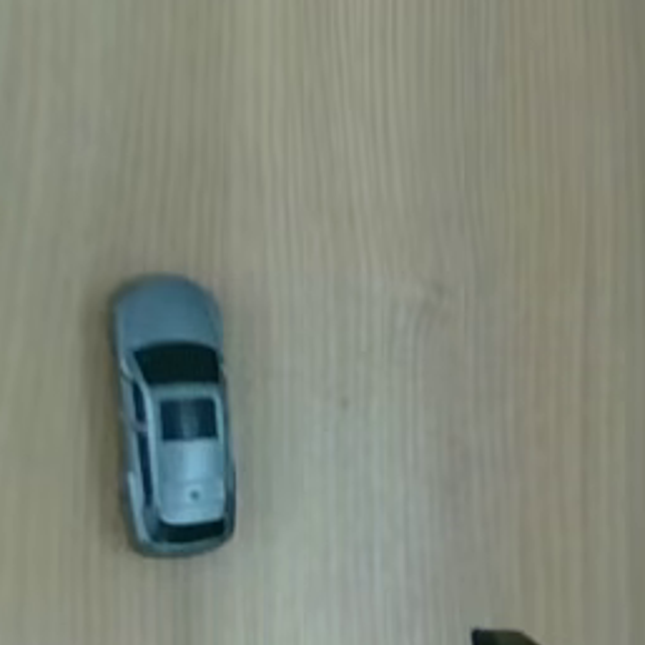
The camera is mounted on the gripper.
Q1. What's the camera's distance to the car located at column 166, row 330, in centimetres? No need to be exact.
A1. 23 cm.

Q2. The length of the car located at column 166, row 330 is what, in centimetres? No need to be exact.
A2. 7 cm.

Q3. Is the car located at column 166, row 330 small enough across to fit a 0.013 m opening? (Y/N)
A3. N.

